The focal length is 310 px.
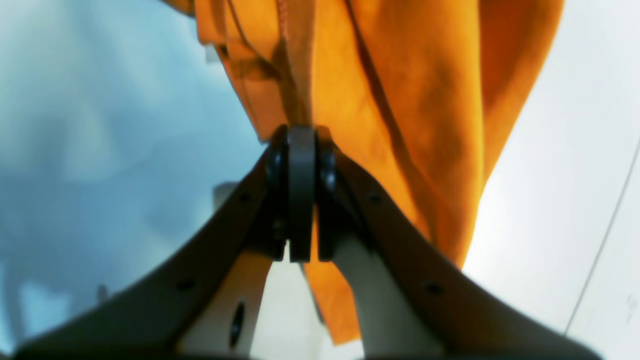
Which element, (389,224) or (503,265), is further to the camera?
(503,265)

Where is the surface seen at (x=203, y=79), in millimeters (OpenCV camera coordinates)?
(-53, -46, 140)

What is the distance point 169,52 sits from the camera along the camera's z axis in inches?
5.39

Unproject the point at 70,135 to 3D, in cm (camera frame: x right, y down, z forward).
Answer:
(-11.9, -2.1, 14.2)

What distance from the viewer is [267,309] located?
159 mm

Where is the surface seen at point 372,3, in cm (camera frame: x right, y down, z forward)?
(2.2, -7.6, 13.3)

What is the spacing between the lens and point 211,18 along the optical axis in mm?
131

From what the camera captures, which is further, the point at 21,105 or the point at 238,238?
the point at 21,105

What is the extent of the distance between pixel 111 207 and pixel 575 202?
0.743 feet

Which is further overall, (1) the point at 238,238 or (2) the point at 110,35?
(2) the point at 110,35

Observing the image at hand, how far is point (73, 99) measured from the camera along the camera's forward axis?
0.14m

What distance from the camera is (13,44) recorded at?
0.441 feet

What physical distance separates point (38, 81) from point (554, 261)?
0.26 m

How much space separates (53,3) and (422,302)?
0.19m

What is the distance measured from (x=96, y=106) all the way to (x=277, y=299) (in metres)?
0.13

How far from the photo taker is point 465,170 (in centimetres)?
14.0

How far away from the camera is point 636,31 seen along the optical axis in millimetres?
141

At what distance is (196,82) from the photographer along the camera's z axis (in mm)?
140

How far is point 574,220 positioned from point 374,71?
12.1 centimetres

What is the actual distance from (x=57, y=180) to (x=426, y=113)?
0.18 metres

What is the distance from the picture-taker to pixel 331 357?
0.541ft
